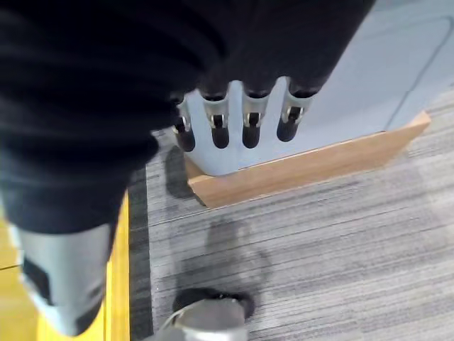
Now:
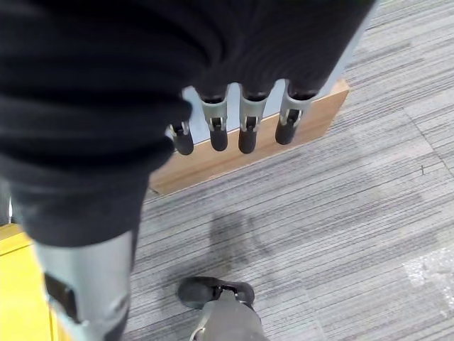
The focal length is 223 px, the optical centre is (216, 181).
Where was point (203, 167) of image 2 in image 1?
[256, 184]
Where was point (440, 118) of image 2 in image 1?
out of view
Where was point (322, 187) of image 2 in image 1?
[382, 221]
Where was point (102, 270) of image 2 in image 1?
on the gripper
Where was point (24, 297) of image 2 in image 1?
hidden
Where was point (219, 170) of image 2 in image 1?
[270, 190]
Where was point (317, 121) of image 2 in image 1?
[386, 150]
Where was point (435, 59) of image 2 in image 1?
out of view
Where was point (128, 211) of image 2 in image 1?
on the gripper
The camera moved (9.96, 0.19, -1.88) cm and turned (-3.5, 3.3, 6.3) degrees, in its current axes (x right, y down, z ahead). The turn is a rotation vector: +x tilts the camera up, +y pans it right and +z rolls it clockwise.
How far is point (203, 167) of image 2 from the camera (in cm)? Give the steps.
Same point in image 1: (256, 184)
Lens distortion: small
Corrected for the turn = (256, 184) rotated by (3.5, -3.3, -6.3) degrees = (242, 167)
Parallax in x = 242 - 203 = 39 px
Pixels from centre = 242 - 216 = 26 px
Depth = (focal length * move right - pixels from centre * move ahead) / parallax = (223 * 9.96 - 26 * (-1.88)) / 39 = (2221.08 - (-48.88)) / 39 = 2269.96 / 39 = 58.2 cm
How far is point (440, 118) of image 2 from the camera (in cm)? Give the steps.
Same point in image 1: out of view, so can't triangulate
Depth: about 59.0 cm
